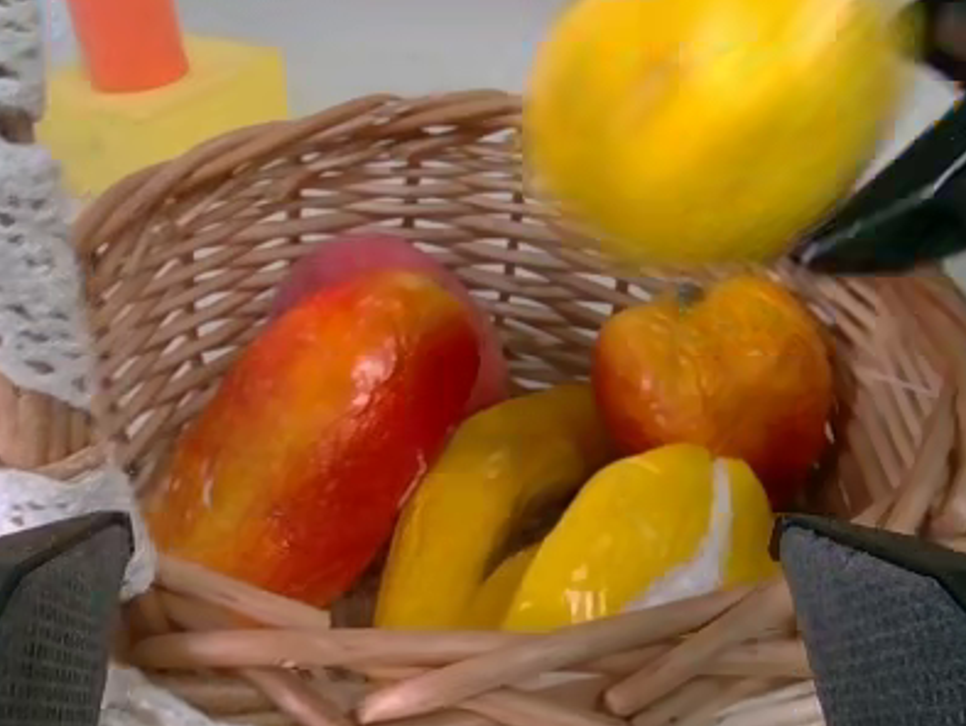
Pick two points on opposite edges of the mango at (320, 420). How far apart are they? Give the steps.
True size ≈ 5.0 cm
Edges: (234, 362), (416, 484)
Size in pixels = √((416 − 234)² + (484 − 362)²) = 219 px
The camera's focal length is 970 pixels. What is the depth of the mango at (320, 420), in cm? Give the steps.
Depth = focal length × true size / size in pixels = 970 × 5.0 / 219 = 22.1 cm
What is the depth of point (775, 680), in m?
0.129
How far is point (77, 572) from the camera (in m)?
0.091
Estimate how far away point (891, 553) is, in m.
0.083
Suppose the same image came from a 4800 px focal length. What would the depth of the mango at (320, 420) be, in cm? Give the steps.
Depth = focal length × true size / size in pixels = 4800 × 5.0 / 219 = 109.6 cm
